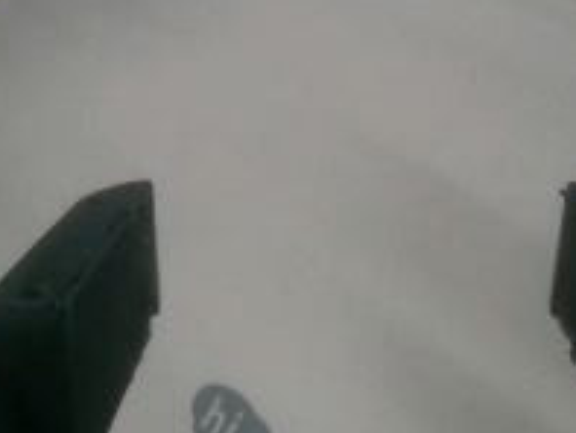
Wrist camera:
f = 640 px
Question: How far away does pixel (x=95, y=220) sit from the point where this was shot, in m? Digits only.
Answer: 0.086

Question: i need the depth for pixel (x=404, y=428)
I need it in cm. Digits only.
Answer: 17.1

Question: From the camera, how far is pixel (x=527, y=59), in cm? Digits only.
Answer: 20.0

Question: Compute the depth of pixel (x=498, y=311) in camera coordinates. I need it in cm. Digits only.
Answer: 17.3

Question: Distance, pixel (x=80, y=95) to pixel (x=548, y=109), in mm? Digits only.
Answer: 188

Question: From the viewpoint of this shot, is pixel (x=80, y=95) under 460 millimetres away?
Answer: Yes.

